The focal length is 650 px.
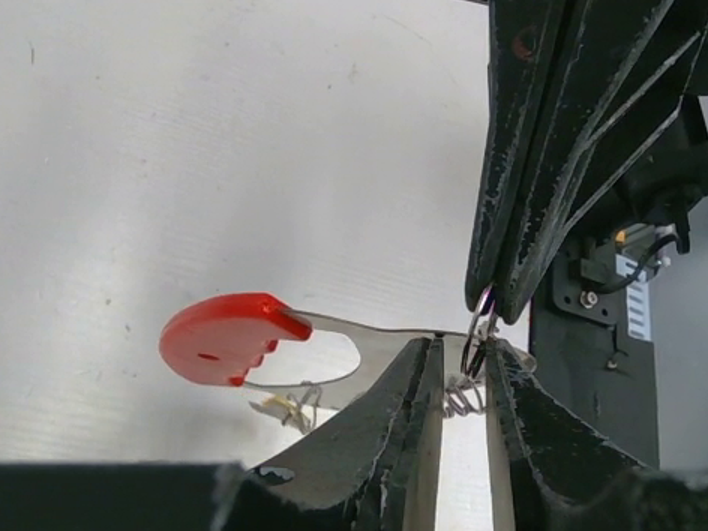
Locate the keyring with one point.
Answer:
[479, 330]

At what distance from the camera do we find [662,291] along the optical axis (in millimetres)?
544

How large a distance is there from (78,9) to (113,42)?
0.085 feet

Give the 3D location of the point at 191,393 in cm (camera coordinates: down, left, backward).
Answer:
(6.8, 8.4, -36.4)

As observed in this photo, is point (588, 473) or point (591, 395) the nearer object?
point (588, 473)

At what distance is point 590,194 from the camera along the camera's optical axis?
149 millimetres

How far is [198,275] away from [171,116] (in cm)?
10.0

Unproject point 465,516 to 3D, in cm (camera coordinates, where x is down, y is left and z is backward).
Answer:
(15.8, -7.0, -40.1)

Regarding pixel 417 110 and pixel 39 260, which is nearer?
pixel 39 260

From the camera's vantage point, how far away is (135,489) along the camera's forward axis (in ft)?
0.12

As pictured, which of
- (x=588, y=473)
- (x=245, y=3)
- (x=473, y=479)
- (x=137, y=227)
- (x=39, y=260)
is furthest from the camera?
(x=245, y=3)

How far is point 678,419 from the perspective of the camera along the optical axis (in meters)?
0.50

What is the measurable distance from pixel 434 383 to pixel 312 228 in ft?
1.02

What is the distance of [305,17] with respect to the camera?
0.48 metres

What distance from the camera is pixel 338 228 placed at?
431 millimetres

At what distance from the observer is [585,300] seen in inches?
19.24

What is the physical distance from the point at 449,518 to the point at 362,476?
356 mm

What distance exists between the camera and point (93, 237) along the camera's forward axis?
1.218ft
